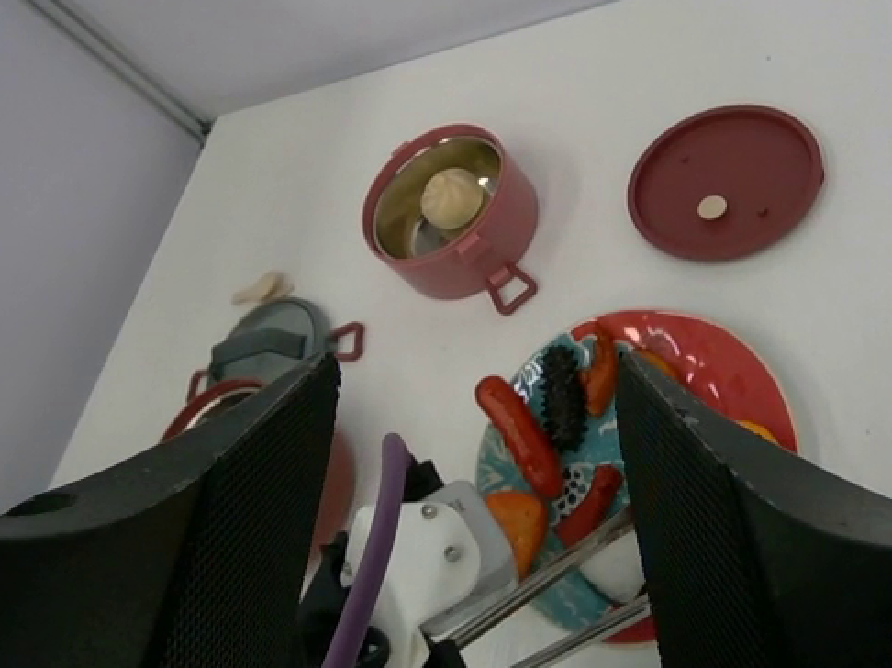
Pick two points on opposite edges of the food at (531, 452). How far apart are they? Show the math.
Real span ≈ 9.1 cm
Edges: (486, 379), (558, 494)
Span in pixels = √((558 − 486)² + (494 − 379)²) = 136 px
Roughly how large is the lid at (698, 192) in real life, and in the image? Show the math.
Real span ≈ 14.3 cm
Edges: (632, 214), (820, 152)
Span in pixels = √((820 − 632)² + (214 − 152)²) = 198 px
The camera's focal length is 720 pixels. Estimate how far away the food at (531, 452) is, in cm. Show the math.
Depth = focal length × real span / span in pixels = 720 × 9.1 / 136 = 48.2 cm
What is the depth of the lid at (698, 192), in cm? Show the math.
Depth = focal length × real span / span in pixels = 720 × 14.3 / 198 = 52.0 cm
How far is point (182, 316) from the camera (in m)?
0.822
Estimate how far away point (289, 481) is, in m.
0.110
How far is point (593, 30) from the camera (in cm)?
72.7
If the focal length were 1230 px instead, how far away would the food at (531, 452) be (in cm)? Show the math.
Depth = focal length × real span / span in pixels = 1230 × 9.1 / 136 = 82.3 cm
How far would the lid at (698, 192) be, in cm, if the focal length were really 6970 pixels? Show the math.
Depth = focal length × real span / span in pixels = 6970 × 14.3 / 198 = 503.4 cm
